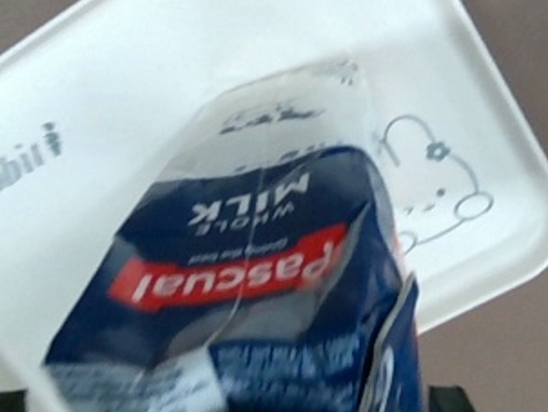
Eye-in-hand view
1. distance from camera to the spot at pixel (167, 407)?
13.0cm
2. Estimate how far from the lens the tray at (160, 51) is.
30.7cm
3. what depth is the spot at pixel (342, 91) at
27.3cm
